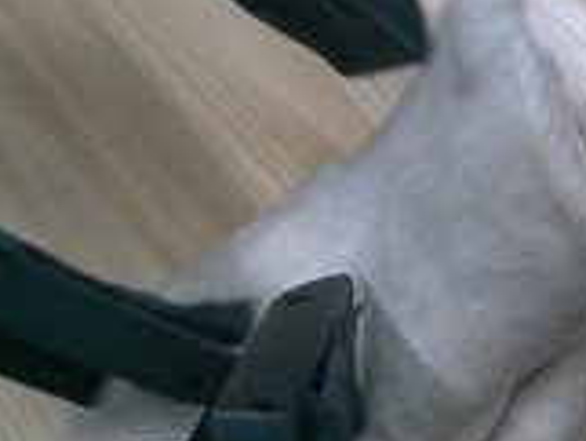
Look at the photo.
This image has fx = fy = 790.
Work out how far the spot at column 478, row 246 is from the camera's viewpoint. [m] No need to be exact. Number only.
0.08
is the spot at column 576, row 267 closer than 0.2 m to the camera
Yes
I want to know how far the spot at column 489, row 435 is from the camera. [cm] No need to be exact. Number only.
9
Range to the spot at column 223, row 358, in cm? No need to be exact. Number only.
10
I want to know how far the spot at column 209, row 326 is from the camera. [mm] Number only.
98
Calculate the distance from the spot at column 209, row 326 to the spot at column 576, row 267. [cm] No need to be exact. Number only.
4
